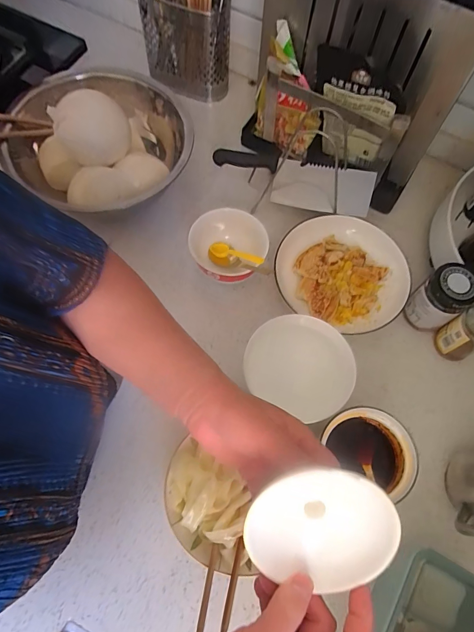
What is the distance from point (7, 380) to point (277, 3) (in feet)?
2.22

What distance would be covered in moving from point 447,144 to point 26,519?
82.8cm

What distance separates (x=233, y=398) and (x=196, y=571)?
0.28 metres

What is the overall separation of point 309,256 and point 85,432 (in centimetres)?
40.4

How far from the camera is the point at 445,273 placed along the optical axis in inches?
19.15

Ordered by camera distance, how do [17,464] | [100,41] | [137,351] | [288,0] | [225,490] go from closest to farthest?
[17,464] → [137,351] → [225,490] → [288,0] → [100,41]

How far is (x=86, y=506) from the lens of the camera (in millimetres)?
406

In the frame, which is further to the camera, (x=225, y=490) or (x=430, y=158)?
(x=430, y=158)

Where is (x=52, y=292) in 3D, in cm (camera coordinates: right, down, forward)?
(-15.5, -1.3, 30.3)

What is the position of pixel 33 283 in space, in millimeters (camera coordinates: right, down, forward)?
(-158, -19, 280)

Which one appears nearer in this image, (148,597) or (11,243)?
(11,243)

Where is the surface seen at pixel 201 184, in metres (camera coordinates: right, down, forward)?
(-0.062, -0.211, 0.654)

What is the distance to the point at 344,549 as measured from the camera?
0.22 metres

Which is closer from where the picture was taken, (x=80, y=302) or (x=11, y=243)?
(x=11, y=243)

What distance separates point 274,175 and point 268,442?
0.47 metres

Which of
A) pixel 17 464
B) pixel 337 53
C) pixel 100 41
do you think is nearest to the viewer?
pixel 17 464

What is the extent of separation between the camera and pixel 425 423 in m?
0.48

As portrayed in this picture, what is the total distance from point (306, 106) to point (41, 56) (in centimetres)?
53.0

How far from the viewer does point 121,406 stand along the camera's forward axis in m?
0.49

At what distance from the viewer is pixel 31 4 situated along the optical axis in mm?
859

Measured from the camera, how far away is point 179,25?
2.122 ft

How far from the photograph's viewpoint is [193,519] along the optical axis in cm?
35.6

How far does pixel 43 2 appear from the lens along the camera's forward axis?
2.785 ft
